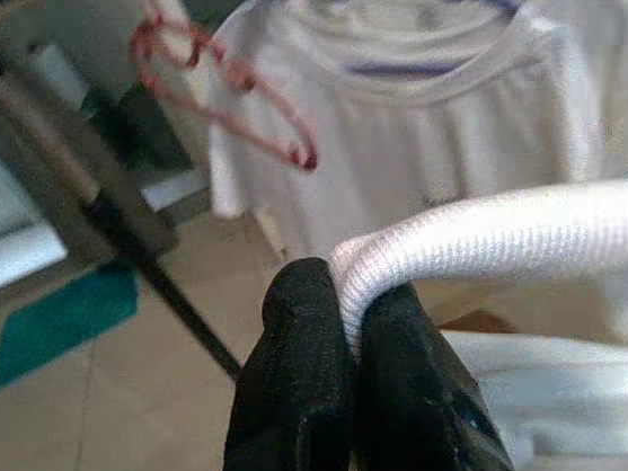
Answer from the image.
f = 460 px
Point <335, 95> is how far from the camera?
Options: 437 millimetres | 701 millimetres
437 millimetres
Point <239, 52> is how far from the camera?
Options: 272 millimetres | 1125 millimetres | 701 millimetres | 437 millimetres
437 millimetres
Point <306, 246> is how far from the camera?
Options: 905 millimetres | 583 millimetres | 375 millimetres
583 millimetres
